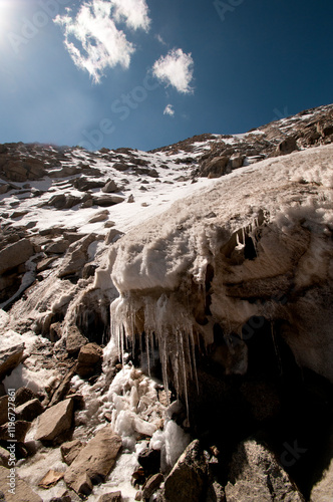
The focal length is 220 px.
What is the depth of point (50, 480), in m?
2.645
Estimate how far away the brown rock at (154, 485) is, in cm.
245.1
